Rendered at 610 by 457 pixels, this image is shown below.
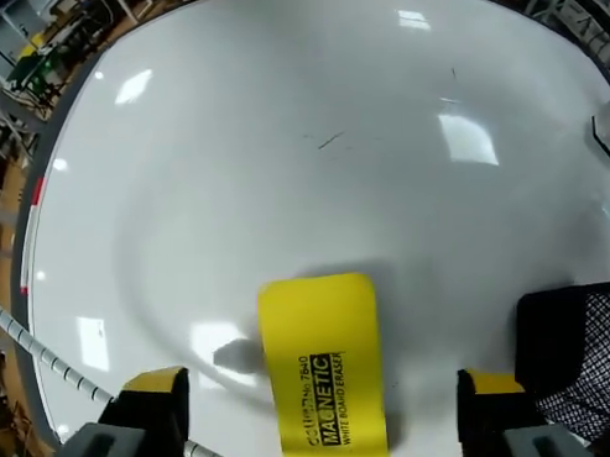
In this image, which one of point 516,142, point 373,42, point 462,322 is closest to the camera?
point 462,322

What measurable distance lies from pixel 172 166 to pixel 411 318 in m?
0.178

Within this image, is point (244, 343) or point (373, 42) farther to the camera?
point (373, 42)

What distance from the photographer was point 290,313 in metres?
0.104

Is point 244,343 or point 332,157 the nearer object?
point 244,343

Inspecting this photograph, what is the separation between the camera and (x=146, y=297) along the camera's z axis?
5.56 inches

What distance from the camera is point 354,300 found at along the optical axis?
102 mm

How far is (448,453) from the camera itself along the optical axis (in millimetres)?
93

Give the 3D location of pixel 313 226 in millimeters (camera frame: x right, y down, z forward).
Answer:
(5, -1, 139)

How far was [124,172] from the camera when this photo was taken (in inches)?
6.72

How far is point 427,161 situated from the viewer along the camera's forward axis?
0.142 metres

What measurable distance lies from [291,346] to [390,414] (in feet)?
0.234

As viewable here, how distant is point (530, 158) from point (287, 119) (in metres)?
0.178

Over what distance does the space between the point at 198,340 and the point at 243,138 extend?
0.126 meters

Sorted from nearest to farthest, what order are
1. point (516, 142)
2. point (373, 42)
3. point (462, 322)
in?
point (462, 322), point (516, 142), point (373, 42)

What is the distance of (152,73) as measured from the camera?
205 mm

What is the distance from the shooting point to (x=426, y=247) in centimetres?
12.9

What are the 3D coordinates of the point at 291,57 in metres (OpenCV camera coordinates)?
(-0.013, -0.140, 0.179)

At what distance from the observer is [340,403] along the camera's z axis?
91 mm

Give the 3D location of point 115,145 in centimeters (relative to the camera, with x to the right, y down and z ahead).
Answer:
(-17.1, -8.1, 18.2)

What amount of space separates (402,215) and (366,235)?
0.076 ft

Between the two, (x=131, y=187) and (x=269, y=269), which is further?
(x=131, y=187)

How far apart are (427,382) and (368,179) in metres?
0.117
